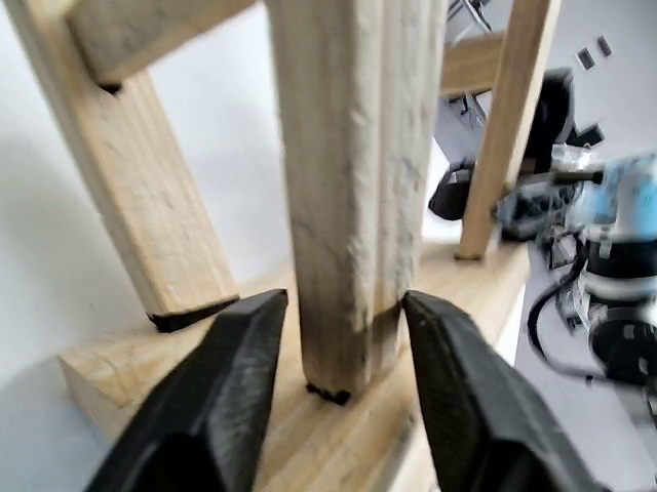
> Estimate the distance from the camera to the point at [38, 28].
In camera coordinates, the point at [38, 28] has a depth of 9.9 centimeters.
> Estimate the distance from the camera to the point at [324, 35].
In camera coordinates, the point at [324, 35] has a depth of 6.4 centimeters.
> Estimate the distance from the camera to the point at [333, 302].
In camera coordinates, the point at [333, 302] has a depth of 8.5 centimeters.
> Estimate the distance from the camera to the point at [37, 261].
In camera coordinates, the point at [37, 261] has a depth of 14.3 centimeters.
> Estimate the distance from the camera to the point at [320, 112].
In camera coordinates, the point at [320, 112] has a depth of 6.9 centimeters.
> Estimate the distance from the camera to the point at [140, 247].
In camera coordinates, the point at [140, 247] has a depth of 12.2 centimeters.
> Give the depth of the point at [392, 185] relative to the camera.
The z-distance from the camera to the point at [392, 185] is 8.1 centimeters.
